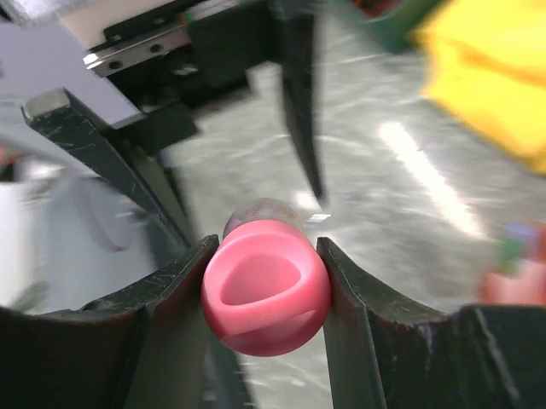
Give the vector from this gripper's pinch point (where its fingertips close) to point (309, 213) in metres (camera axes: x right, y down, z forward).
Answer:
(0.048, -0.003, 0.336)

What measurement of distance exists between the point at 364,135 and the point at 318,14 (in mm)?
332

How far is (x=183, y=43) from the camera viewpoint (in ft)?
0.531

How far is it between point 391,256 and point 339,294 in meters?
0.349

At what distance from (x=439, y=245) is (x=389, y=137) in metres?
0.157

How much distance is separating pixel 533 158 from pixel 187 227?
1.153 ft

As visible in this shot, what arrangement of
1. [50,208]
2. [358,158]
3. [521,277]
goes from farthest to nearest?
[50,208] > [358,158] > [521,277]

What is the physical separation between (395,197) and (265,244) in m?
0.350

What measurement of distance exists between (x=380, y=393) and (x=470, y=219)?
0.369 meters

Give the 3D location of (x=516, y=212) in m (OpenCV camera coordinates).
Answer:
(0.251, 0.010, 0.351)

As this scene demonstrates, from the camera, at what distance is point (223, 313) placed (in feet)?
0.337

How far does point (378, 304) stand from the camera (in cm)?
7.4

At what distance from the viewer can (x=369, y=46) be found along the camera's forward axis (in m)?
0.504

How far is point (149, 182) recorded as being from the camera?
191 millimetres

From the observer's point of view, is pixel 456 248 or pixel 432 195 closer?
pixel 456 248

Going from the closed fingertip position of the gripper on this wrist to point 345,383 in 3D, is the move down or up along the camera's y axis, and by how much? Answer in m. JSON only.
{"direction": "down", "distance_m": 0.025}

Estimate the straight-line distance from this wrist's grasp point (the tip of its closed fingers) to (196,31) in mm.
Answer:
102

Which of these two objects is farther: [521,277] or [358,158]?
[358,158]

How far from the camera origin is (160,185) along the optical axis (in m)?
0.205

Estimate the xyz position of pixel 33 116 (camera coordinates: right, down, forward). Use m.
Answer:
(-0.103, -0.036, 0.139)

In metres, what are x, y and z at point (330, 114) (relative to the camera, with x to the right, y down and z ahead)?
(0.078, -0.134, 0.511)

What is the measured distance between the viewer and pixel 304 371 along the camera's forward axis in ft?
1.406

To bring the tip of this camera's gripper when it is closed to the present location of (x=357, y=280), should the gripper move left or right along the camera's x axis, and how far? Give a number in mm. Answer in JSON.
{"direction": "right", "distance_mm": 27}

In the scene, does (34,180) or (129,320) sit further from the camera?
(34,180)

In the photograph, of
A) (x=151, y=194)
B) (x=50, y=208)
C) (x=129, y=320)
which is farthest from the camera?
(x=50, y=208)

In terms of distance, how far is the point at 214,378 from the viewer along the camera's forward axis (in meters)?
0.494

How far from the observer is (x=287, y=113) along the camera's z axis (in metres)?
0.215
